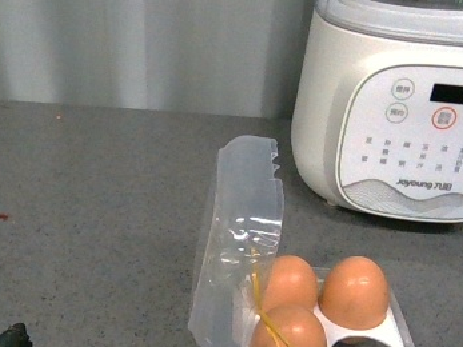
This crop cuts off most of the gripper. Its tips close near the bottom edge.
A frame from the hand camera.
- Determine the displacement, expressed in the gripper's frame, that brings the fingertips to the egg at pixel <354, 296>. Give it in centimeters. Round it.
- Right 8 cm, down 12 cm and forward 18 cm.
